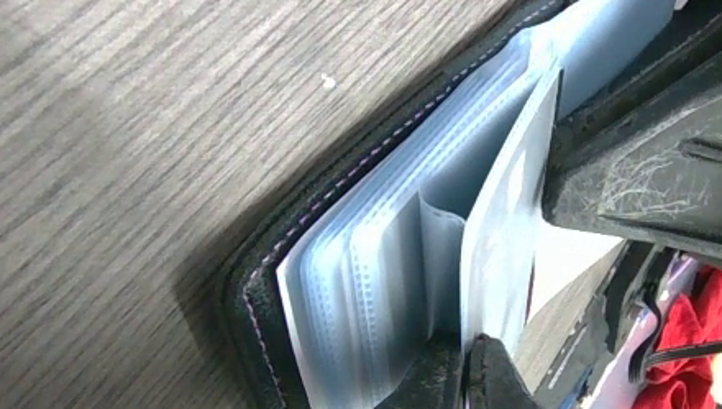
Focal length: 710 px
Camera distance of pixel (412, 12) (centimetres)? -> ~11.7 centimeters
Is it the case that pixel (363, 232) is closer to the camera than the credit card at (506, 212)? -> yes
distance from camera to pixel (619, 127) (centimetres)? -> ~15.2 centimeters
What is the depth separation between pixel (368, 395) and pixel (626, 324), the farther of the two (centimetres)? -> ~22.9 centimeters
